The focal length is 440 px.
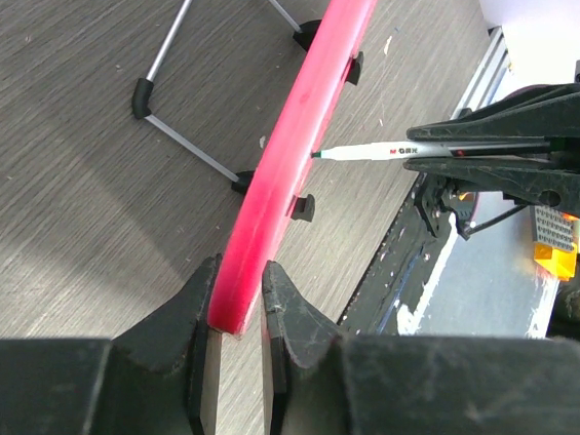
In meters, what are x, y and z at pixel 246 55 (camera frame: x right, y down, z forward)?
(-0.035, -0.128, 0.349)

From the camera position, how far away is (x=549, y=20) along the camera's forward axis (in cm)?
72.1

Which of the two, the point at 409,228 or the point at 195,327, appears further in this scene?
the point at 409,228

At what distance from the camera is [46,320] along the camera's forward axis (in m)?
0.24

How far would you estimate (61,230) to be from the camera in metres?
0.24

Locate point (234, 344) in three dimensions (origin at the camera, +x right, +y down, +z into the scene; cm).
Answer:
(-4.4, 9.9, 34.5)

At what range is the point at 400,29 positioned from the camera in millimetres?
527

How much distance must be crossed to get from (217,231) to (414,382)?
0.997ft

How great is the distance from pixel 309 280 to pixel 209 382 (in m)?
0.31

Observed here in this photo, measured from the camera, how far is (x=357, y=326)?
0.47 m

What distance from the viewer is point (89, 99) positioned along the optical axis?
0.839 feet

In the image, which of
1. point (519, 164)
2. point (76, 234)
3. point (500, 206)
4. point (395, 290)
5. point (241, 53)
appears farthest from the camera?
point (500, 206)

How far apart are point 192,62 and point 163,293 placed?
165 mm

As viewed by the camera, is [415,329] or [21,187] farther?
[415,329]

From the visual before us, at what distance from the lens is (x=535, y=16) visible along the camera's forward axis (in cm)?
72.7

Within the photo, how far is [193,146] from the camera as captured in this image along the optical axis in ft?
1.02

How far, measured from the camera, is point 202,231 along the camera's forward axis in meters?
0.32

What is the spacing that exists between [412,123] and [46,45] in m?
0.42

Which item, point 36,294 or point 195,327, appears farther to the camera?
point 36,294

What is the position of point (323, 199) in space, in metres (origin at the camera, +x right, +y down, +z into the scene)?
(0.031, -0.017, 0.425)

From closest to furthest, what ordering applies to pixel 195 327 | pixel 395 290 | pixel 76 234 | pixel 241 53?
pixel 195 327 < pixel 76 234 < pixel 241 53 < pixel 395 290

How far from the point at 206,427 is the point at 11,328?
0.19m

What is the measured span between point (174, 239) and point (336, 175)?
0.633 feet
